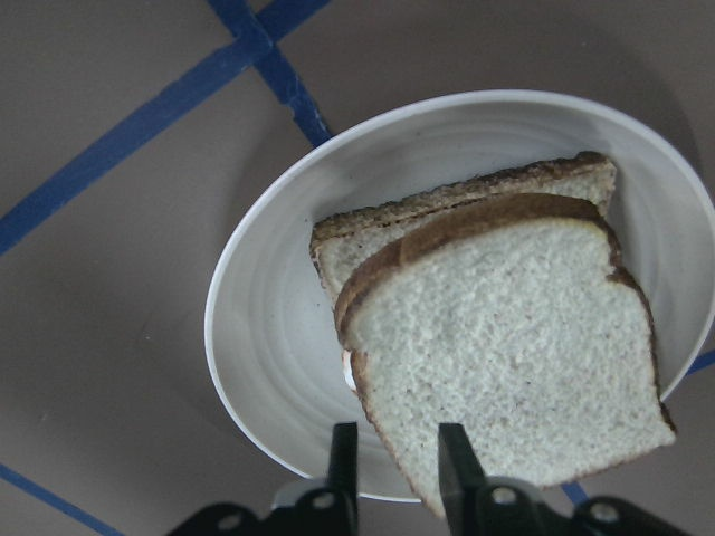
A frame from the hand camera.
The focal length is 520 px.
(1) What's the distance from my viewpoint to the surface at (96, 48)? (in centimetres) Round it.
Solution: approximately 16 cm
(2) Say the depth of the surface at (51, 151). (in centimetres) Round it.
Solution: approximately 18 cm
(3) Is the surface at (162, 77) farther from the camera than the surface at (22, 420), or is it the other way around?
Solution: the surface at (22, 420)
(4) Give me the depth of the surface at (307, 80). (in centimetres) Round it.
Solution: approximately 17 cm
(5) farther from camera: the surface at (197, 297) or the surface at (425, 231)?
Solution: the surface at (197, 297)
